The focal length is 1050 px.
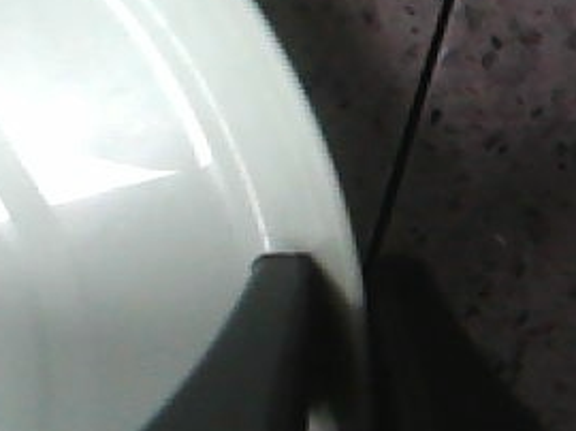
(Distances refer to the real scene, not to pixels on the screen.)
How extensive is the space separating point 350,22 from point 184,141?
2.5cm

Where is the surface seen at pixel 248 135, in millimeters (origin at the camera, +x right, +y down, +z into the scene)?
(-4, -9, 118)

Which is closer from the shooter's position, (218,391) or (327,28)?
(218,391)

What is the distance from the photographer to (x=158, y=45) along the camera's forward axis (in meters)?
0.119

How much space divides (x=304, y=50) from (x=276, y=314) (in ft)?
0.132

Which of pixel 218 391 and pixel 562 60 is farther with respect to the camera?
pixel 562 60

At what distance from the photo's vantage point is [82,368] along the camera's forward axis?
13.1cm

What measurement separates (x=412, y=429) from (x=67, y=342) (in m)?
0.058

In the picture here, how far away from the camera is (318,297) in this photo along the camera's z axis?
120 mm

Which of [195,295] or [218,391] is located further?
[195,295]

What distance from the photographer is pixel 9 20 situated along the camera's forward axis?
0.404 ft

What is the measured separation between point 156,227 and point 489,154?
42 millimetres

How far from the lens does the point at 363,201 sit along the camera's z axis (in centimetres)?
13.3

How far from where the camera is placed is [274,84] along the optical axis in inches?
4.46

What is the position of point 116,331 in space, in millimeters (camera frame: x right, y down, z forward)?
(-20, 14, 130)

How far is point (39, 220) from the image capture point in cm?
12.8

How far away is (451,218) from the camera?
5.27 inches

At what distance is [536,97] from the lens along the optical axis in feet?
0.427

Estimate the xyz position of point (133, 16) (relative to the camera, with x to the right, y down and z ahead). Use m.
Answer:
(-0.018, -0.023, 0.119)
